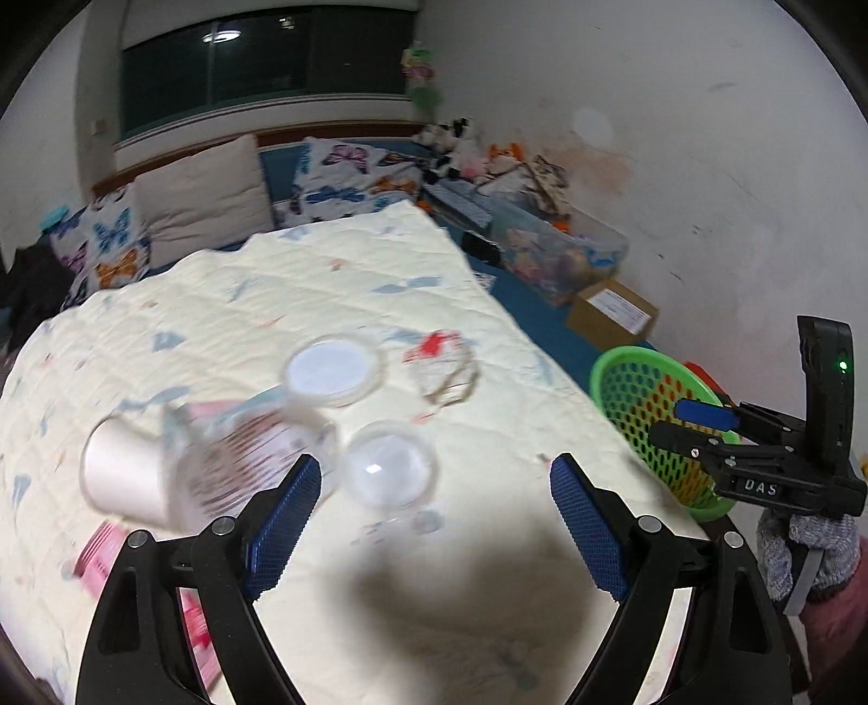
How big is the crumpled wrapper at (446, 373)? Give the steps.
Real size ~ 6.3 cm
Edges: (427, 335), (461, 401)
Size in pixels = sqrt((461 - 427)**2 + (401 - 335)**2) = 74 px
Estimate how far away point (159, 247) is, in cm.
100.2
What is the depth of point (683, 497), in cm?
37.7
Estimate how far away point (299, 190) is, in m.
1.243
